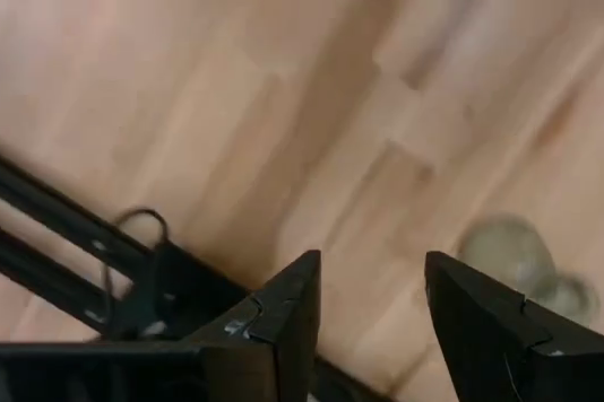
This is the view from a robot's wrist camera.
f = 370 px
1. If the gripper were to line up with the pale green cup at (511, 254), would it shift left or right?
Right, no doubt.
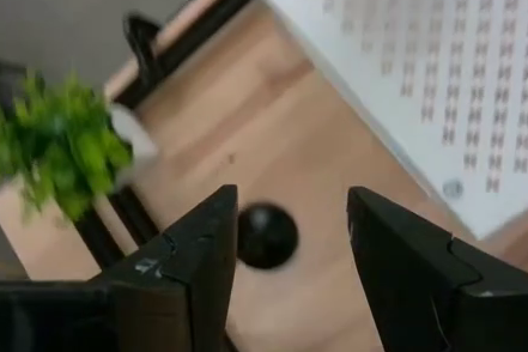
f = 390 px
2. If the gripper were to line up with the small green potted plant at (52, 146), would it shift left or right?
Left, no doubt.
